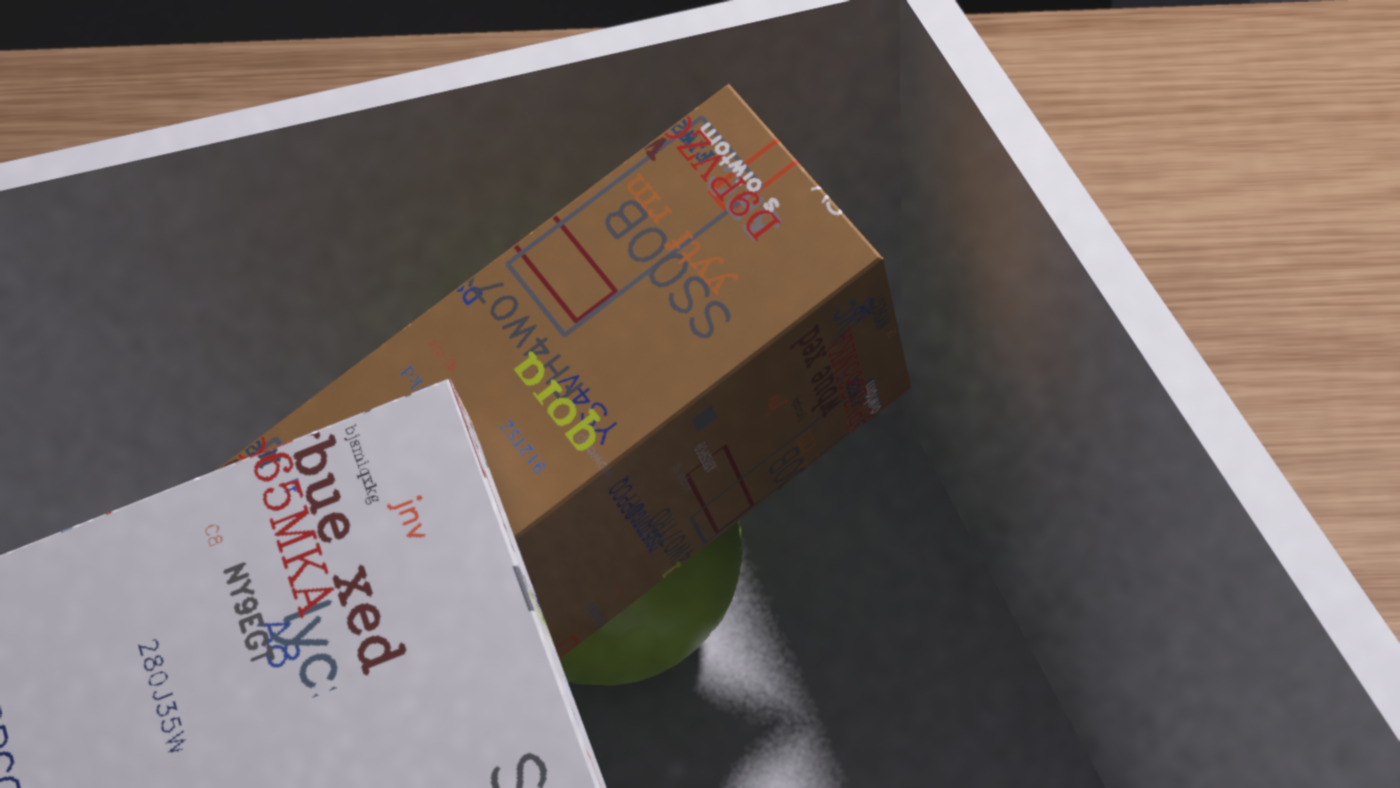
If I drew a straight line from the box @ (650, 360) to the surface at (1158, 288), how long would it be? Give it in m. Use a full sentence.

The box @ (650, 360) and the surface at (1158, 288) sit about 0.318 m from each other.

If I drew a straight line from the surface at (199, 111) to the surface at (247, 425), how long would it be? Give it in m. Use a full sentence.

The surface at (199, 111) and the surface at (247, 425) sit about 0.272 m from each other.

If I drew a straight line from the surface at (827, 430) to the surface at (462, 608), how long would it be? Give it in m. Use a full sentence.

The surface at (827, 430) and the surface at (462, 608) sit about 0.151 m from each other.

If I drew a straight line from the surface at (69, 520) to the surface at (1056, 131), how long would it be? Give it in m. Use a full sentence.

The surface at (69, 520) and the surface at (1056, 131) sit about 0.402 m from each other.

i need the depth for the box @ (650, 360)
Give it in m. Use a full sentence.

The box @ (650, 360) is at a depth of 0.581 m.

